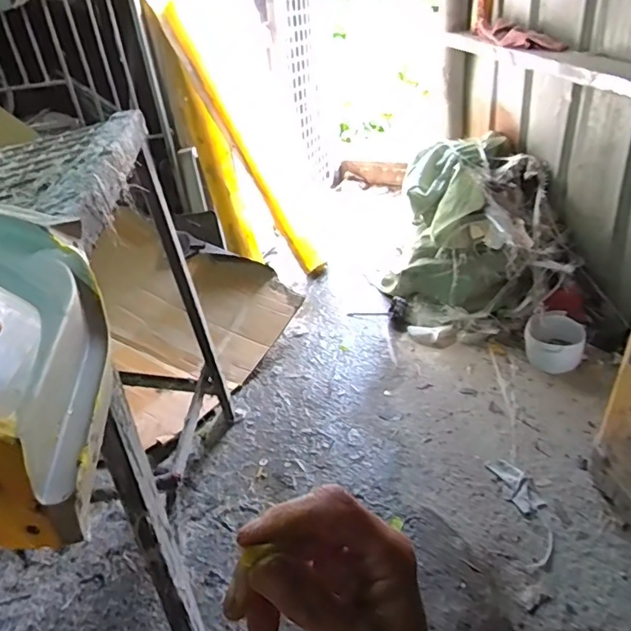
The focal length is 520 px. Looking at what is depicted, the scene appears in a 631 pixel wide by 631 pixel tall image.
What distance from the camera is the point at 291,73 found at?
6.829ft

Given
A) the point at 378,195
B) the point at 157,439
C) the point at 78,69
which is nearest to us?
the point at 157,439

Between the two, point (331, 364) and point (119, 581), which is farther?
point (331, 364)

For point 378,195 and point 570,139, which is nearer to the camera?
point 570,139

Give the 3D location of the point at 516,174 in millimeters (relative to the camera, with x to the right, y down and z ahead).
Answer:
(655, -460, 1694)

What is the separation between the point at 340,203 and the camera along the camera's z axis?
2460 millimetres

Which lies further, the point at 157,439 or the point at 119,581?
the point at 157,439

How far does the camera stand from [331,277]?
77.14 inches

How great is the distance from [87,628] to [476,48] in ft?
6.820

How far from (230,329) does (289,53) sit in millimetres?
1139

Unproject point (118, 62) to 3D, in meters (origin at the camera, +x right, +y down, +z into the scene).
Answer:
(-0.655, -0.840, 1.723)

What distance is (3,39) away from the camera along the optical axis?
1590 millimetres

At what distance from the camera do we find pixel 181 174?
187.6cm

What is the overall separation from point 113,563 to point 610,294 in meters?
1.452

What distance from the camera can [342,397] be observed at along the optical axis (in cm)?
142.8

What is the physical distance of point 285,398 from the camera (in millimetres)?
1447

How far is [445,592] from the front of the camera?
0.973 meters

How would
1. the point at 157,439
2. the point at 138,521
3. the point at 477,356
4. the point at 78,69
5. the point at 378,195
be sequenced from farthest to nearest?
1. the point at 378,195
2. the point at 78,69
3. the point at 477,356
4. the point at 157,439
5. the point at 138,521

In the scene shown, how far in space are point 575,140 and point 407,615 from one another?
1577 mm

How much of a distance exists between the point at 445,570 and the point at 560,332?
0.739 meters

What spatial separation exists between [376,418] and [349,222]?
3.868 feet

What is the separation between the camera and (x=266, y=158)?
7.206 feet

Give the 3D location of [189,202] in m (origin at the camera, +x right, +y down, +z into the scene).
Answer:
(-0.465, -0.417, 1.911)
